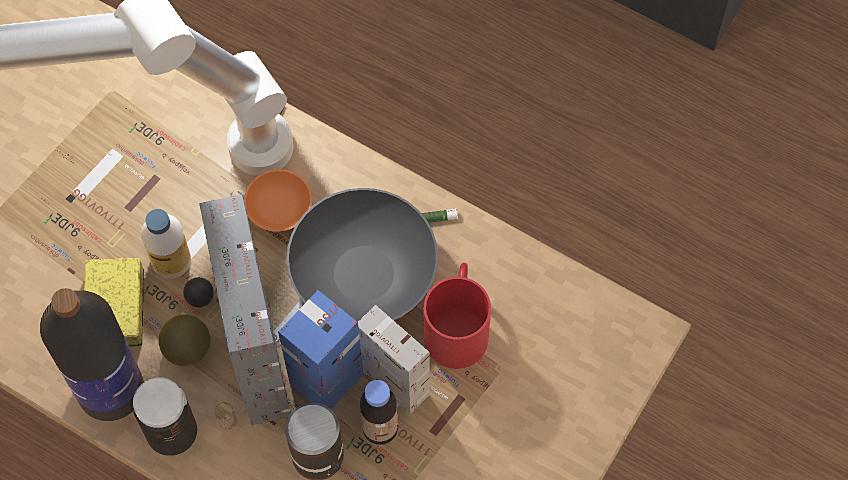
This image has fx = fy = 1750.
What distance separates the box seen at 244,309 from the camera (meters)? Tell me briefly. 2.02 m or so.
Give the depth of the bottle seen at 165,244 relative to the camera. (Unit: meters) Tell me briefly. I'd say 2.24 m.
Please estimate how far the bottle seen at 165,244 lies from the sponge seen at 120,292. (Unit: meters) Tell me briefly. The distance is about 0.10 m.
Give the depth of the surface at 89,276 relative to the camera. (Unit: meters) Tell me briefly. 2.29 m from the camera.
